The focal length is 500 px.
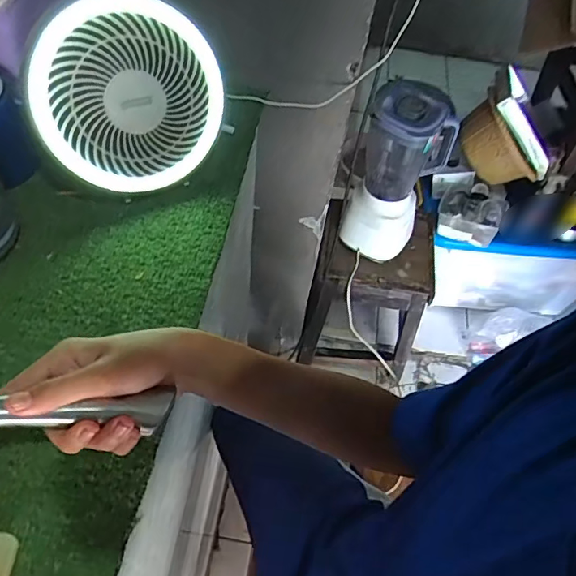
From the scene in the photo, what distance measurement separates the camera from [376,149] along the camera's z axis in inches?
42.01

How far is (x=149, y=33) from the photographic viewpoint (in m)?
0.480

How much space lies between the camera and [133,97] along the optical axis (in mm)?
493

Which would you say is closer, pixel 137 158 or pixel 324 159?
pixel 137 158

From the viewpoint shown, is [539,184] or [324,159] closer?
[324,159]

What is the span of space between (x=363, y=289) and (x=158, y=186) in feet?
2.499

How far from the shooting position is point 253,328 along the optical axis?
1362mm

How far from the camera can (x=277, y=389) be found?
40.5 centimetres

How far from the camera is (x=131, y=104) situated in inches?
19.48

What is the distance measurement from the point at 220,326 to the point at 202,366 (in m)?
0.958

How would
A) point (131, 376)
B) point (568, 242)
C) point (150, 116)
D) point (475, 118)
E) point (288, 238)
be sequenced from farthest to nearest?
point (568, 242)
point (475, 118)
point (288, 238)
point (150, 116)
point (131, 376)

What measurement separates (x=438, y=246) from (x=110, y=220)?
103.3 centimetres

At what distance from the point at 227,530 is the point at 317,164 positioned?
3.106 feet

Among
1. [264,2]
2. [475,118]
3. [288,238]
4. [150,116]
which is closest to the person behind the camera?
[150,116]

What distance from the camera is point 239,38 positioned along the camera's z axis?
1006mm

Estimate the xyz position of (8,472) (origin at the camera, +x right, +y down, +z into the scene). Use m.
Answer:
(-0.215, 0.142, 0.388)

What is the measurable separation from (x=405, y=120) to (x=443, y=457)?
76.1 cm

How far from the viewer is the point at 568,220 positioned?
1386mm

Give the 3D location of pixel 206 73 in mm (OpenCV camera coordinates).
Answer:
(-84, -222, 522)

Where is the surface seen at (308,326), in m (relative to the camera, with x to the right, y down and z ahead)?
(0.057, 0.106, 1.386)

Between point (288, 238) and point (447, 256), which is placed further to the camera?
point (447, 256)

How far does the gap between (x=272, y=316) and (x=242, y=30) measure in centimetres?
68.5

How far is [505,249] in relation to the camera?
138.7 centimetres
